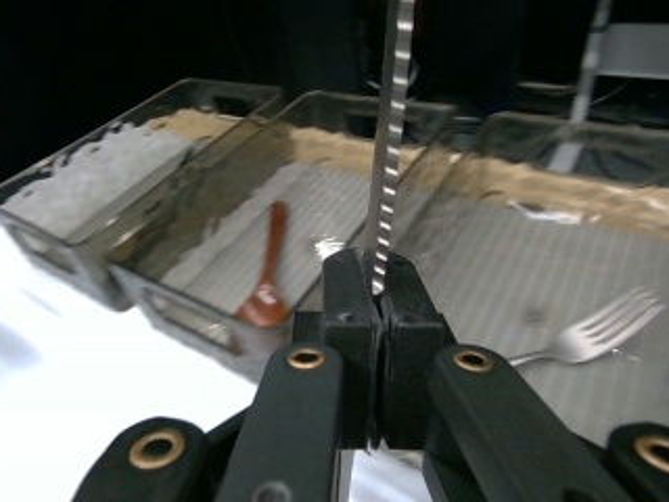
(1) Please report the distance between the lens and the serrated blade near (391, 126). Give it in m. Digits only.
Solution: 0.081
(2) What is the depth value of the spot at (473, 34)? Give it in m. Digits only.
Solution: 1.505
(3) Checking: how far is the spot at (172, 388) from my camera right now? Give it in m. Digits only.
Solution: 0.307
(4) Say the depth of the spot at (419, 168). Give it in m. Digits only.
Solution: 0.338
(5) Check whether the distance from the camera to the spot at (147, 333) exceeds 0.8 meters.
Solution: No
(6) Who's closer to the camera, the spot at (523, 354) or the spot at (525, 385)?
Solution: spot at (525, 385)
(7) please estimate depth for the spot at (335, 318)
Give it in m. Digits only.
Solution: 0.077
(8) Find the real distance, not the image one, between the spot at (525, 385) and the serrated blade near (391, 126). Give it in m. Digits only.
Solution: 0.047
